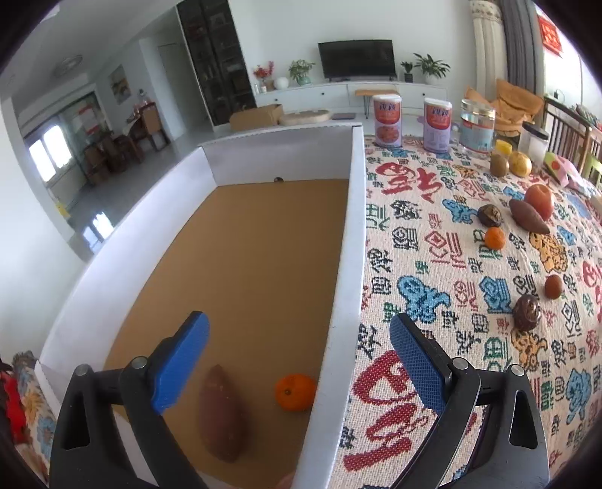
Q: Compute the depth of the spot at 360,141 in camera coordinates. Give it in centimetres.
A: About 26.7 centimetres.
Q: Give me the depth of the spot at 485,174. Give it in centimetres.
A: About 34.5 centimetres.
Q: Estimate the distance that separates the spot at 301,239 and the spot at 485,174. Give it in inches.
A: About 16.0 inches.
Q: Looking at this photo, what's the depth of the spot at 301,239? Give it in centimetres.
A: About 30.1 centimetres.
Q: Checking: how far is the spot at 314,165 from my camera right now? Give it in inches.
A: About 14.6 inches.
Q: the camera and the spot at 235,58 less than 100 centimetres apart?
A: Nope.
